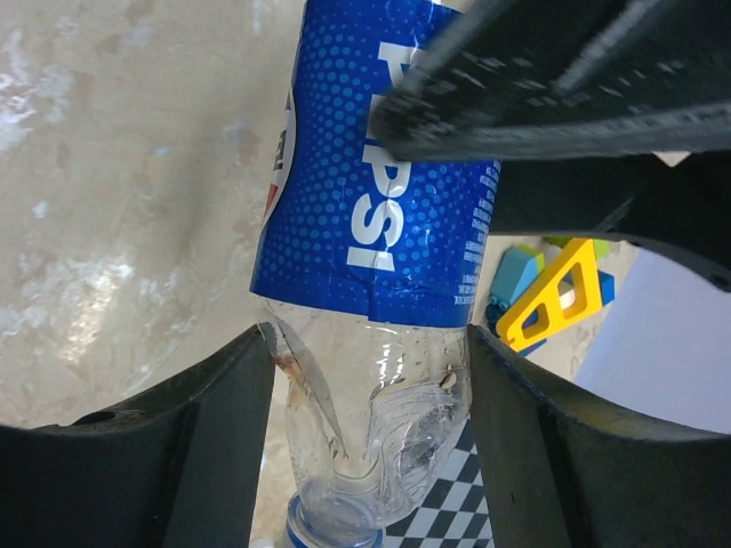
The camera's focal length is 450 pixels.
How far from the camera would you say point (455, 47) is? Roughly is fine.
9 centimeters, roughly.
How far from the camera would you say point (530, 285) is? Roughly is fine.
45 centimeters, roughly.
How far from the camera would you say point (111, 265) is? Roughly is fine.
27 centimeters, roughly.
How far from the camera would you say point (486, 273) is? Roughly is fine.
46 centimeters, roughly.
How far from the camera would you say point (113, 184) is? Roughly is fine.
26 centimeters, roughly.
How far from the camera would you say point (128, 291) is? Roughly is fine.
28 centimeters, roughly.
